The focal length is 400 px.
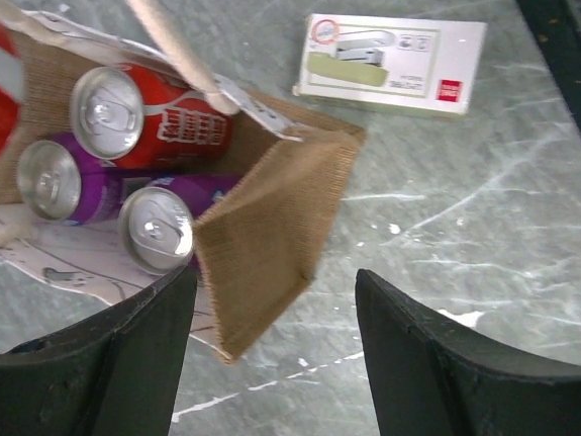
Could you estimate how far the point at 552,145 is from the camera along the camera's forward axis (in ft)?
0.881

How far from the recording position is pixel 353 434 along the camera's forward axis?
0.340 m

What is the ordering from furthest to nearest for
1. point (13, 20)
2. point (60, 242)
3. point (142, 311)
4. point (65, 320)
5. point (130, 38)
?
point (65, 320) → point (130, 38) → point (60, 242) → point (13, 20) → point (142, 311)

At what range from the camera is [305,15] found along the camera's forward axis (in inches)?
12.02

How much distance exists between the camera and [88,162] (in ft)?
0.831

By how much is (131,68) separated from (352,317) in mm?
242

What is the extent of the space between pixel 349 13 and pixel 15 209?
0.277m

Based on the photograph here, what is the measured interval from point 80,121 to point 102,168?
0.112 feet

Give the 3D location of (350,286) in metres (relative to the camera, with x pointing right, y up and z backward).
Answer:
(0.048, -0.056, -0.323)

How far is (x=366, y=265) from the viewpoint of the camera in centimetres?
31.7

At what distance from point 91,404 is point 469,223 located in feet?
0.901

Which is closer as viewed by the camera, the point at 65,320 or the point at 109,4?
the point at 109,4

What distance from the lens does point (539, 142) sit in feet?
0.887

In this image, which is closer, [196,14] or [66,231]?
[66,231]

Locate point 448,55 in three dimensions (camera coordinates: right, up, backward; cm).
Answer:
(9.7, 10.1, -24.9)

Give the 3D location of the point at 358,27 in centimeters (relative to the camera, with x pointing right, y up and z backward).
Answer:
(4.4, 12.4, -26.1)

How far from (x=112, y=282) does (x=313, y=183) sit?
0.149 meters

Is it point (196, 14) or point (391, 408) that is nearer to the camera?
point (391, 408)

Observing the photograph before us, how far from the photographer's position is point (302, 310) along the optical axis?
0.338m

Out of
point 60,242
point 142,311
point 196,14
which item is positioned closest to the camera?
point 142,311

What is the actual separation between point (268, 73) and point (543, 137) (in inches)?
8.02

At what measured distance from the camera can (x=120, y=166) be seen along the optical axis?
25.1 centimetres

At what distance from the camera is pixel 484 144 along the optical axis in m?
0.280
